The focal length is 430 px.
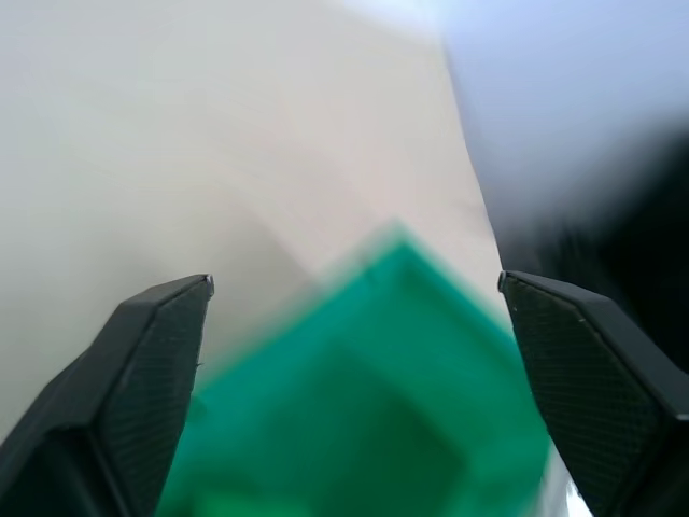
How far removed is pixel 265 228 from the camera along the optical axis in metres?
0.255

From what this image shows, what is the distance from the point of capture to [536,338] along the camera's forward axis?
87 millimetres

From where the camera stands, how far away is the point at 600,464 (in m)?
0.069

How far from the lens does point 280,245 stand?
0.250m

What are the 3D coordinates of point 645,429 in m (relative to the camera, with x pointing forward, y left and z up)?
(0.059, -0.043, -0.024)

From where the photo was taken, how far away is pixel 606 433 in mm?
66

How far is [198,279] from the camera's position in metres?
0.097

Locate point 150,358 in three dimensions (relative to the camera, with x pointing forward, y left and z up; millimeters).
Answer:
(68, 30, -16)

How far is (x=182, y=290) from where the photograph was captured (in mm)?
85

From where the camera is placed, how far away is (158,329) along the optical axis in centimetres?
7.0

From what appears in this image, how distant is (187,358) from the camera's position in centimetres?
8.7

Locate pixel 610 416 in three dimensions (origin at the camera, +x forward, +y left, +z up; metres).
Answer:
(0.065, -0.042, -0.025)
